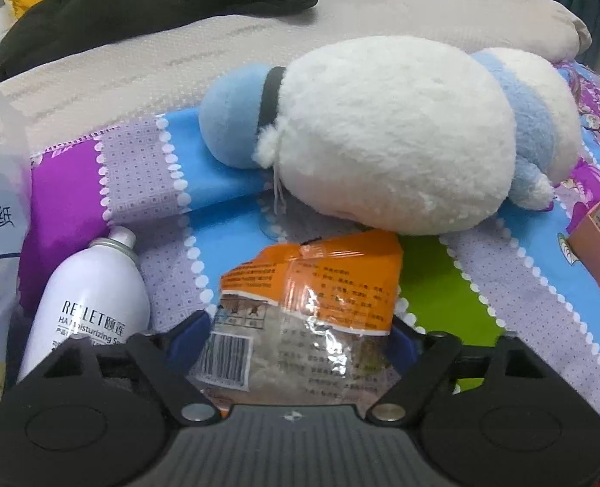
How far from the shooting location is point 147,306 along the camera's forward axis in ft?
0.451

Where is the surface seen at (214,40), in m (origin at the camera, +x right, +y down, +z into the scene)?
(-0.083, -0.198, 0.262)

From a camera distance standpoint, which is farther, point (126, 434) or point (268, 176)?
point (268, 176)

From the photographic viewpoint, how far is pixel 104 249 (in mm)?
133

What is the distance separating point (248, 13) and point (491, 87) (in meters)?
0.308

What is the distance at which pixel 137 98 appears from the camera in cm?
19.2

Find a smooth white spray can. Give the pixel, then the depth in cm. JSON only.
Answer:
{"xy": [87, 297], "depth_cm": 11.1}

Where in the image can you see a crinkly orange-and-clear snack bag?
[304,307]

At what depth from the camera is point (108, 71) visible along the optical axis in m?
0.223

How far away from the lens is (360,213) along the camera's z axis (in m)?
0.138

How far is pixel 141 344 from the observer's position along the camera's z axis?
0.086 meters

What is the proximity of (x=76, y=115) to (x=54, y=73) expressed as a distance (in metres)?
0.119

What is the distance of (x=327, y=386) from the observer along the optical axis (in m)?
0.116

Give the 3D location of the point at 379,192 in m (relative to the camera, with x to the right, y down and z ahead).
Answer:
(0.032, -0.020, 0.125)

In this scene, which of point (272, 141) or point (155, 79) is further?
point (155, 79)

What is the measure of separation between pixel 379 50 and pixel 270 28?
227mm

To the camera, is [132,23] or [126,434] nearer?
[126,434]

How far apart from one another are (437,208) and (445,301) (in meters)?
0.062

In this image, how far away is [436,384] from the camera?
0.070m
